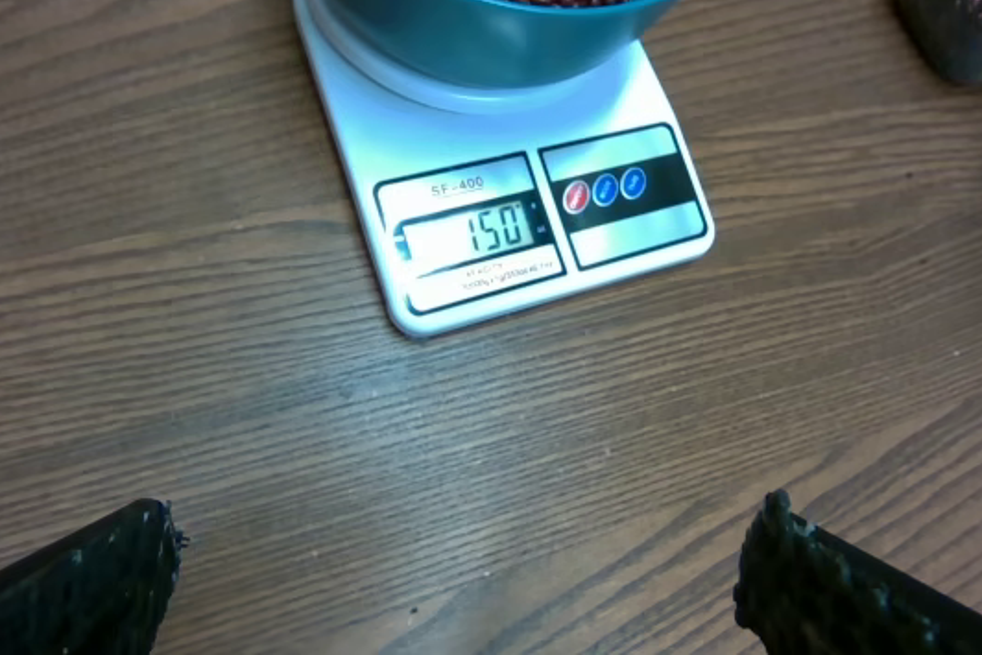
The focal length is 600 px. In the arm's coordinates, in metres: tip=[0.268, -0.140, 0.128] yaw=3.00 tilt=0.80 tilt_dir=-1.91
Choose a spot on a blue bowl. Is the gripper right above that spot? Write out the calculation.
Blue bowl: pixel (486, 35)
Where the gripper would land: (393, 528)
Error right in the picture ≈ 0.015 m
Error up in the picture ≈ 0.148 m
Picture right, in the arm's axes = (cos(yaw), sin(yaw)) = (cos(3.00), sin(3.00)) = (-0.990, 0.141)
Picture up, in the arm's axes = (-sin(yaw), cos(yaw)) = (-0.141, -0.990)
Move = error right × picture right + error up × picture up = 0.015 × (-0.990, 0.141) + 0.148 × (-0.141, -0.990) = (-0.036, -0.144) m
Goal = tip + move = (0.268, -0.140) + (-0.036, -0.144) = (0.232, -0.284) m
Distance to move = √((-0.036)² + (-0.144)²) = 0.148 m
Lined up (within 0.02 m)? 0.148 ≥ 0.02, so no
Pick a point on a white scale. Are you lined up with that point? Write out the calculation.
White scale: pixel (504, 224)
Where the gripper would land: (393, 528)
Error right in the picture ≈ 0.039 m
Error up in the picture ≈ 0.120 m
Picture right, in the arm's axes = (cos(yaw), sin(yaw)) = (cos(3.00), sin(3.00)) = (-0.990, 0.141)
Picture up, in the arm's axes = (-sin(yaw), cos(yaw)) = (-0.141, -0.990)
Move = error right × picture right + error up × picture up = 0.039 × (-0.990, 0.141) + 0.120 × (-0.141, -0.990) = (-0.056, -0.113) m
Goal = tip + move = (0.268, -0.140) + (-0.056, -0.113) = (0.212, -0.253) m
Distance to move = √((-0.056)² + (-0.113)²) = 0.126 m
Lined up (within 0.02 m)? 0.126 ≥ 0.02, so no
